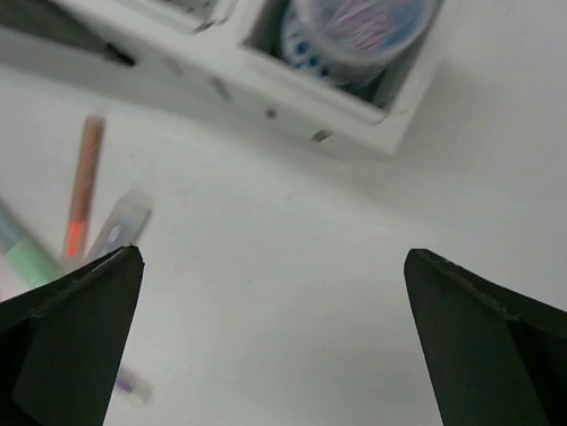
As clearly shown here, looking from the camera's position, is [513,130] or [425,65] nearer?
[425,65]

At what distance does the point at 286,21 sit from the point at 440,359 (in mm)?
182

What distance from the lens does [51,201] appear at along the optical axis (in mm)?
329

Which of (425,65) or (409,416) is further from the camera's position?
(409,416)

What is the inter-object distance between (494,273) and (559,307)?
56mm

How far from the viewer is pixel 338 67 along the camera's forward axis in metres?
0.204

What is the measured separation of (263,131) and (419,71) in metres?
0.148

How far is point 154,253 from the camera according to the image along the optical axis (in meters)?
0.334

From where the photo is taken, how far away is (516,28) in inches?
12.75

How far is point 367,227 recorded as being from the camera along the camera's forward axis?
33.5 centimetres

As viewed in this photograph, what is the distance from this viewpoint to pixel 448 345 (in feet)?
0.376

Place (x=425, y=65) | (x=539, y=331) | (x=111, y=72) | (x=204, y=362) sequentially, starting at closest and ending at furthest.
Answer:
(x=539, y=331), (x=425, y=65), (x=111, y=72), (x=204, y=362)

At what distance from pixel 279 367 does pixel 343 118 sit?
0.215 meters

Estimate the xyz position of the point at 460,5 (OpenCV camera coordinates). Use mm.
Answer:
(80, -93, 198)

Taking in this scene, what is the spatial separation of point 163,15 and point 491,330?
18.1 centimetres

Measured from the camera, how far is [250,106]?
10.34 inches

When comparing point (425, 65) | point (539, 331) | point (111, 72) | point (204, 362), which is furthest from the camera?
point (204, 362)

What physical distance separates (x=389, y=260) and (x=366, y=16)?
0.197 m

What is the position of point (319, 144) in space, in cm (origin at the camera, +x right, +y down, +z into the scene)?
(2.4, -4.5, 29.7)

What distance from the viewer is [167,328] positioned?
33.9 cm

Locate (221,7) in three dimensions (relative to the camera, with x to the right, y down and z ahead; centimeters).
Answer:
(-2.8, -9.2, 19.5)

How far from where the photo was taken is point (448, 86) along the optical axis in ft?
1.072
